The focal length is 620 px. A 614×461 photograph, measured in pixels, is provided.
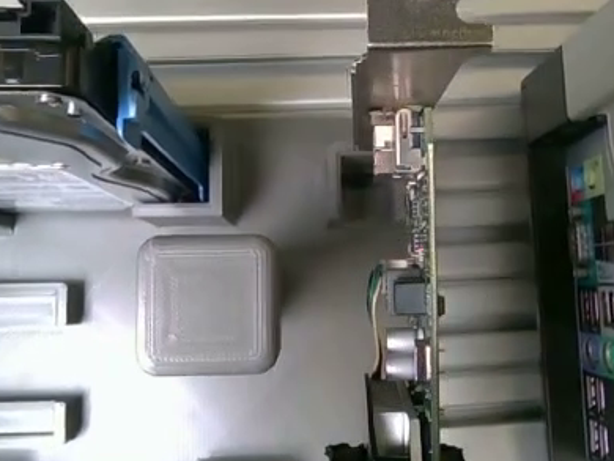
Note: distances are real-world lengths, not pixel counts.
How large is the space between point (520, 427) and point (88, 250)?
20.2 centimetres

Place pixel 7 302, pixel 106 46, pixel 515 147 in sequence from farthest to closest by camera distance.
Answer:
pixel 515 147, pixel 7 302, pixel 106 46

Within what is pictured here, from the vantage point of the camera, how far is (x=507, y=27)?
0.284m

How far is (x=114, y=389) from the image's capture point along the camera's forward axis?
0.862 ft

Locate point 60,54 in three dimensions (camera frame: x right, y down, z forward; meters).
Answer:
(-0.047, -0.034, 0.122)

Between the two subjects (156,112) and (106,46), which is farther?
(156,112)

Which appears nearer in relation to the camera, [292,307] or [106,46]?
[106,46]

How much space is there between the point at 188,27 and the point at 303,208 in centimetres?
9.8

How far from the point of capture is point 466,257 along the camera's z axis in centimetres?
27.6

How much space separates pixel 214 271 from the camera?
0.418 ft

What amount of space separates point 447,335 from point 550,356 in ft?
0.146

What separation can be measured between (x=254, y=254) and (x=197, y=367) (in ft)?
0.085

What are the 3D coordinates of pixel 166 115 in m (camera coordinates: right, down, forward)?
(-0.039, -0.032, 0.176)

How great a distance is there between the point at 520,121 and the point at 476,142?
23mm

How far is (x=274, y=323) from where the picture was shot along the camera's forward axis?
0.418 ft

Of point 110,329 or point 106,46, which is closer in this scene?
point 106,46

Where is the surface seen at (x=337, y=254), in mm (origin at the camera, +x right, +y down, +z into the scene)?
(14, 10, 272)

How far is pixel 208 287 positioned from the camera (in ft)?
0.418

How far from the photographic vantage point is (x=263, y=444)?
0.864ft

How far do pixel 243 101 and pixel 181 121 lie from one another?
86 mm

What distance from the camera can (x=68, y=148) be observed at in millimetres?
150

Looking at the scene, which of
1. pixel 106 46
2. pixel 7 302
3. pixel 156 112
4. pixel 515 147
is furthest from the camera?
pixel 515 147

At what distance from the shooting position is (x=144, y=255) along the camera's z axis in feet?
0.427
